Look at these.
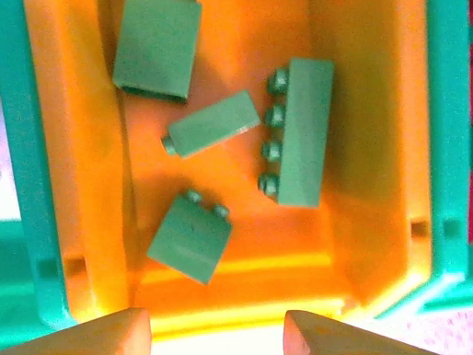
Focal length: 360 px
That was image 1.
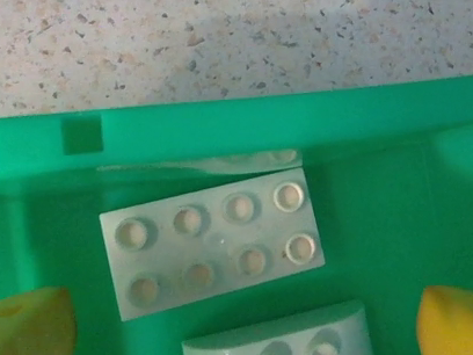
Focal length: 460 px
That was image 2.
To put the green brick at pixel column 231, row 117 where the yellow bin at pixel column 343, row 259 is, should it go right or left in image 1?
right
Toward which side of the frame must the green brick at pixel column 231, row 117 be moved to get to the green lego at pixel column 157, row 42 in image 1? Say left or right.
left
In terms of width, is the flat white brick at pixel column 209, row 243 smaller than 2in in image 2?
Yes
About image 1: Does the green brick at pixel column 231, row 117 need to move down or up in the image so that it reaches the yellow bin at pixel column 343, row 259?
down
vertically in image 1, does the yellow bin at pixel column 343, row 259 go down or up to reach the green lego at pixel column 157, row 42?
up
